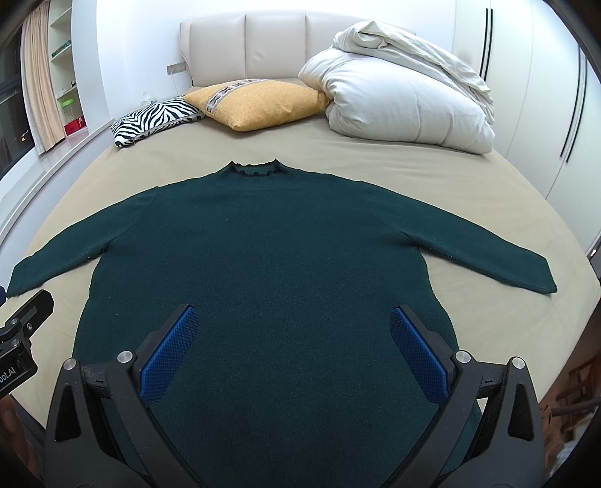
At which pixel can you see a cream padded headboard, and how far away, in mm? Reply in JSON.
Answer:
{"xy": [255, 45], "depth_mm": 1210}

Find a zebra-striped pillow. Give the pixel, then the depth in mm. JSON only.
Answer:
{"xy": [154, 122], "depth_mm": 617}

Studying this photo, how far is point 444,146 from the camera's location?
59.5 cm

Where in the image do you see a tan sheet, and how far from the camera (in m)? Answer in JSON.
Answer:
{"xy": [394, 165], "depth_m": 0.487}

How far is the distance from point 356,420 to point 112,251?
389mm

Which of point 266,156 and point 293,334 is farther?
point 266,156

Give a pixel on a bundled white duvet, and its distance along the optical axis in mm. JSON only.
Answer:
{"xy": [406, 98], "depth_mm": 475}

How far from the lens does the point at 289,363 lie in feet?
0.661

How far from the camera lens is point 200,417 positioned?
0.508ft

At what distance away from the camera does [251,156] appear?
49.0 cm

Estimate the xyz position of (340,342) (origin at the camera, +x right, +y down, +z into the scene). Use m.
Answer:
(0.045, 0.102, 0.218)

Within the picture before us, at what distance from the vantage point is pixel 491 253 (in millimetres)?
304

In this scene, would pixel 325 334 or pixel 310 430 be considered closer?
pixel 310 430

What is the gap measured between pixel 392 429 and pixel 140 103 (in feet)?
8.104

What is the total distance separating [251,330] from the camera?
226 millimetres

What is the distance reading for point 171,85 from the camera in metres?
1.475

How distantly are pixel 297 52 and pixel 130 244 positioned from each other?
1.719m

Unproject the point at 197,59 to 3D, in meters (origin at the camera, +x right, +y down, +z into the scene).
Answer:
(-0.761, -1.392, 1.238)

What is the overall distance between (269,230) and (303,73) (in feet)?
2.455

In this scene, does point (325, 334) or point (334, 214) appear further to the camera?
point (334, 214)

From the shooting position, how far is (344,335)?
22.3 cm

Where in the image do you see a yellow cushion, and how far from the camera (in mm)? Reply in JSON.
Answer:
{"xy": [259, 105], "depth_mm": 565}
